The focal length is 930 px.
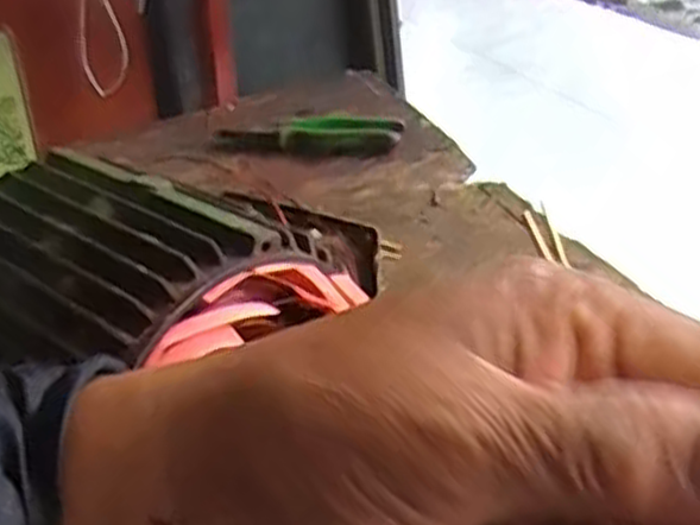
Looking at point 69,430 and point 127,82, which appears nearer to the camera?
point 69,430

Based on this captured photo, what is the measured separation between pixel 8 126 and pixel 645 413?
2.415 feet

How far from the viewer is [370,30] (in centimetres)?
151.9

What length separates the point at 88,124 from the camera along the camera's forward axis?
105.9cm

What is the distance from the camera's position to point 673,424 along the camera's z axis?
16.7 centimetres

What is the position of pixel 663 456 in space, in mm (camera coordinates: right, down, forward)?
(55, 34, 163)

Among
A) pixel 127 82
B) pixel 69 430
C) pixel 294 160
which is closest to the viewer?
pixel 69 430

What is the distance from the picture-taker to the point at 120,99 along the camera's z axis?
3.510 ft

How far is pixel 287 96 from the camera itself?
1.085 m

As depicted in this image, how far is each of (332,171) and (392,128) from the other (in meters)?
0.076

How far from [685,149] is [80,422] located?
236.5 centimetres

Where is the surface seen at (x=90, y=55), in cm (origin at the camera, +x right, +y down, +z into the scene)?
(-27.6, -22.1, 99.7)

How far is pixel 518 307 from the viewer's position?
19.9 cm

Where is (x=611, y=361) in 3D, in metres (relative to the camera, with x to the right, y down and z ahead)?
(0.055, 0.021, 0.195)

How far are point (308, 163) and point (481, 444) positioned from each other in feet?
2.528

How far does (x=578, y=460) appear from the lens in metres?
0.168

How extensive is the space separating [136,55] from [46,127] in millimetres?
128

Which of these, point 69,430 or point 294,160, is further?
point 294,160

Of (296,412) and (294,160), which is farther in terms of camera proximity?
(294,160)

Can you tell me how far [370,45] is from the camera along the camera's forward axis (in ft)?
5.019

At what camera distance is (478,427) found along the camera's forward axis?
17.5 cm

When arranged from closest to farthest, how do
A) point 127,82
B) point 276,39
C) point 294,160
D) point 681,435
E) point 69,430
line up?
point 681,435, point 69,430, point 294,160, point 127,82, point 276,39

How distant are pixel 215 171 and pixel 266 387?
0.775m
